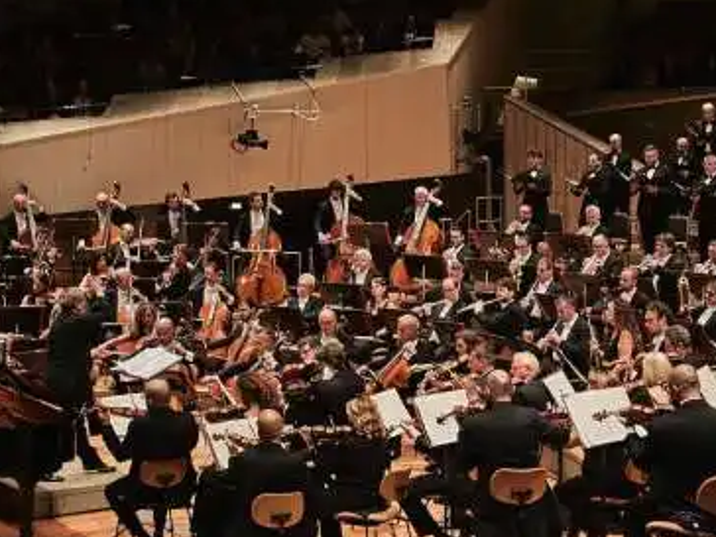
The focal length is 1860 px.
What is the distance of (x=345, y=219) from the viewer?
19032 millimetres

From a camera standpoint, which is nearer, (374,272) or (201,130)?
(374,272)

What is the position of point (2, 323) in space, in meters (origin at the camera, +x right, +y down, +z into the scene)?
(-3.18, 0.50, 16.58)

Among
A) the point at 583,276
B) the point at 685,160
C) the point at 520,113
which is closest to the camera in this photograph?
the point at 583,276

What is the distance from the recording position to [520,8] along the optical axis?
24.6 m

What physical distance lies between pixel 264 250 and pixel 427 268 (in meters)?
1.90

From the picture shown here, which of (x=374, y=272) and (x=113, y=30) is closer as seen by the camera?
(x=374, y=272)

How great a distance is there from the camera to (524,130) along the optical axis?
2201 centimetres

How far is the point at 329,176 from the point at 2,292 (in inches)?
221

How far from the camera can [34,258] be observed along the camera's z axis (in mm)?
18478

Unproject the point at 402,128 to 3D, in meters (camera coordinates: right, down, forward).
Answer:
(0.54, -1.70, 22.66)

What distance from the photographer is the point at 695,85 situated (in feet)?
75.6

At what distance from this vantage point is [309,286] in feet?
53.7

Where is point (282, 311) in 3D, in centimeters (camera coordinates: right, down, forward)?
(-65, 37, 1594)

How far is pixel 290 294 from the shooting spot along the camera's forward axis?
1874 cm

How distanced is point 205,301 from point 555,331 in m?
4.12

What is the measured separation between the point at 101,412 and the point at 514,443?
13.5ft

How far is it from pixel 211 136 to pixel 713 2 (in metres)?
6.82

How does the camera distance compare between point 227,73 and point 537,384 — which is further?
point 227,73

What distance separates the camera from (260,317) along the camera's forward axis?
15981mm

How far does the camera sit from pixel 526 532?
10.5 m

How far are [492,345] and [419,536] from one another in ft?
7.58

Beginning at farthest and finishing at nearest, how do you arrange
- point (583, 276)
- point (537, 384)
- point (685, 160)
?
point (685, 160) → point (583, 276) → point (537, 384)
